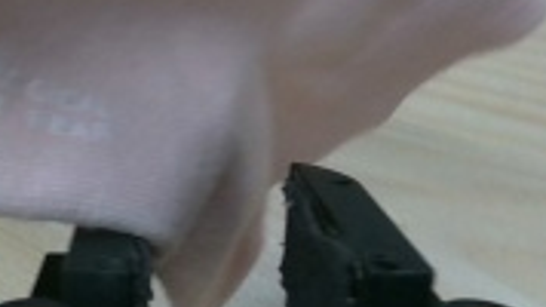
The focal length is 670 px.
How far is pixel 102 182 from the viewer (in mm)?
86

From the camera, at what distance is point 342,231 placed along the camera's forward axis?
0.282 ft

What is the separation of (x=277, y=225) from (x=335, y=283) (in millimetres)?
109

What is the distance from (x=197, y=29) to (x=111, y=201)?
0.089 feet

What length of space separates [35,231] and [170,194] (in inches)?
4.86

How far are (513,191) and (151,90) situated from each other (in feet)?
0.43

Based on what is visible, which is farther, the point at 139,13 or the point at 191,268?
the point at 191,268

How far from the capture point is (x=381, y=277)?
3.00 inches

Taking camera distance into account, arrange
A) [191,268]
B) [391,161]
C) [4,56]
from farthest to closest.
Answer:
1. [391,161]
2. [191,268]
3. [4,56]

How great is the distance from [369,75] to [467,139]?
3.77 inches

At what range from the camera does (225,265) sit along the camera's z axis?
123 millimetres

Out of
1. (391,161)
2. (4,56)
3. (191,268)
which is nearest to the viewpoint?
(4,56)

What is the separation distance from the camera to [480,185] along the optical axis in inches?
7.67

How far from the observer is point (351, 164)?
0.668ft

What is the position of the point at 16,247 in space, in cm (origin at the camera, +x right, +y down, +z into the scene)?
(-7.8, 2.9, 19.3)

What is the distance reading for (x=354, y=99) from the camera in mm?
127

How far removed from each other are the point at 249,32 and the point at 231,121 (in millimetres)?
14

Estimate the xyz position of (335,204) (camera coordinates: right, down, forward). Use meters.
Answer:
(0.008, 0.007, 0.094)

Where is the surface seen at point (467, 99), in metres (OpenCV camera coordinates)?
(0.058, -0.016, 0.217)

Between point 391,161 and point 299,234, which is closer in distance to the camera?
point 299,234

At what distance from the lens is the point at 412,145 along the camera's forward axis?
8.12 inches

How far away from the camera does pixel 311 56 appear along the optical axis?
0.359 feet

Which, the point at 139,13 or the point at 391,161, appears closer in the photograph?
the point at 139,13
